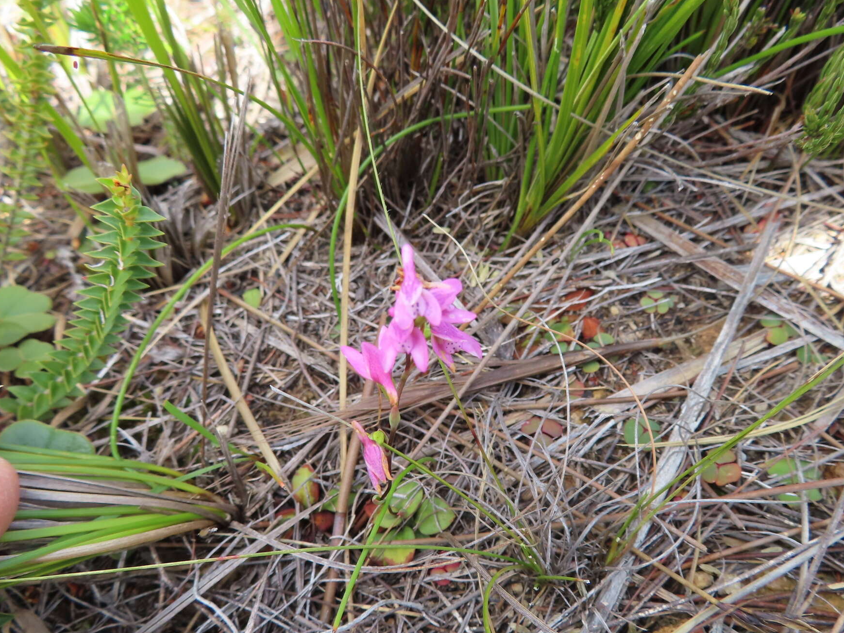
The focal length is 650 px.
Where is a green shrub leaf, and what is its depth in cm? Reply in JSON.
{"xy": [44, 437], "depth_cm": 15.8}
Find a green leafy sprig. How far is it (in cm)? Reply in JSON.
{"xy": [97, 301], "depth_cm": 16.0}
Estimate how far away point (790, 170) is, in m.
0.181
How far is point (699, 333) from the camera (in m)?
0.171
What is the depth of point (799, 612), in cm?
13.5
